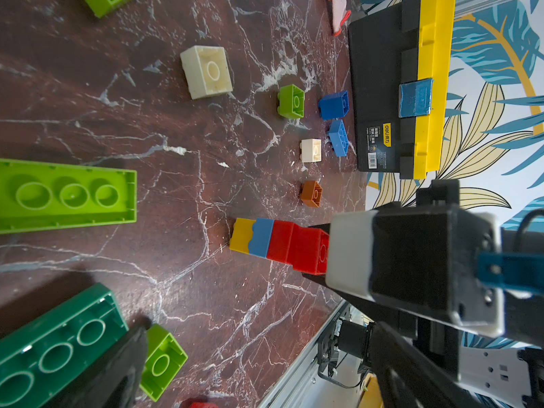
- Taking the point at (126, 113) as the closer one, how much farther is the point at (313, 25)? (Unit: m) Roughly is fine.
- 0.22 metres
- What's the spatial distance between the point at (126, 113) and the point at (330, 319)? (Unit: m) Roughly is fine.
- 0.54 metres
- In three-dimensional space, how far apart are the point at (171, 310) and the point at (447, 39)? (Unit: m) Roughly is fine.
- 0.60 metres
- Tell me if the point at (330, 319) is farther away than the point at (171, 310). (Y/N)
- Y
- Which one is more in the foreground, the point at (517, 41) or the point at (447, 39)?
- the point at (447, 39)
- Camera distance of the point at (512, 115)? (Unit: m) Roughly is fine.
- 0.61 metres
